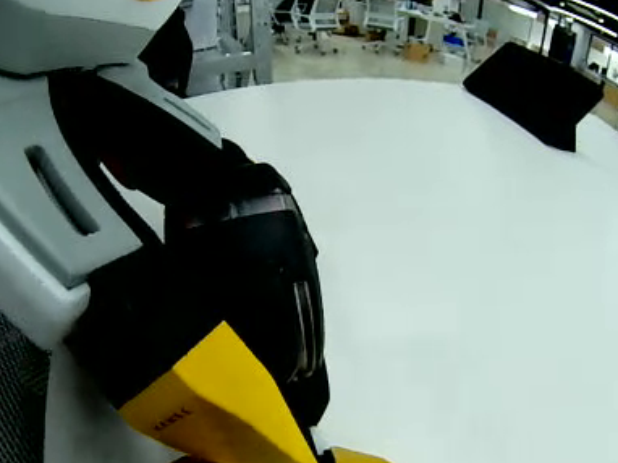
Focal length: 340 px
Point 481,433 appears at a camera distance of 11.9 centimetres.
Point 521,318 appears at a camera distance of 16.4 centimetres.
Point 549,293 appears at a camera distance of 17.7 centimetres.
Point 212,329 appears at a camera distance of 6.7 centimetres.
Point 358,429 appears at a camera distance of 12.2 centimetres.
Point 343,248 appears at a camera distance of 19.7 centimetres.
